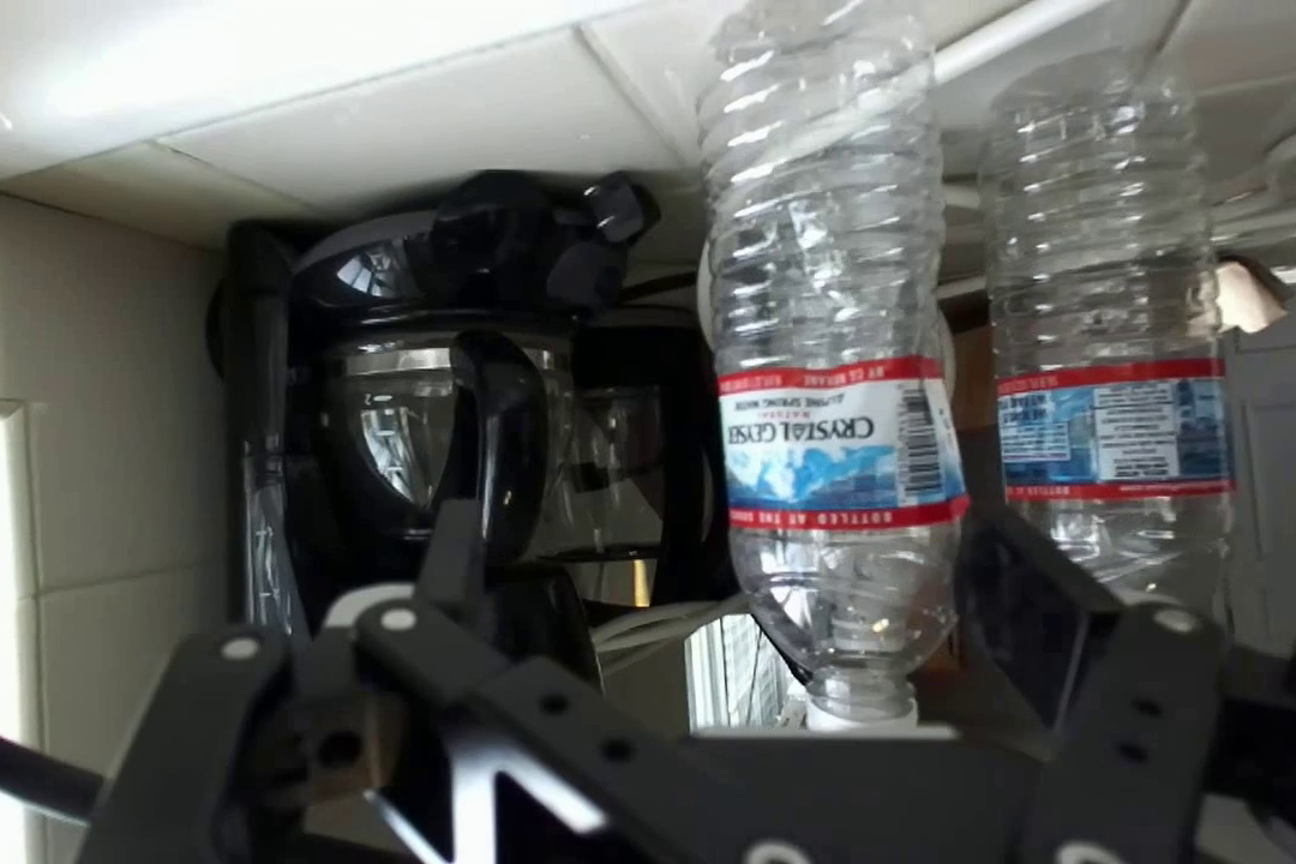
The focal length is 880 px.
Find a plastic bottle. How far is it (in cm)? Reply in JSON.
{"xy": [823, 163], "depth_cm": 21.6}
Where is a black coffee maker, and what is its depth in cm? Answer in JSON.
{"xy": [396, 331], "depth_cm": 35.6}
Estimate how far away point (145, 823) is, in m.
0.081
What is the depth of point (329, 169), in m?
0.326
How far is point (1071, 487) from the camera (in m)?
0.269
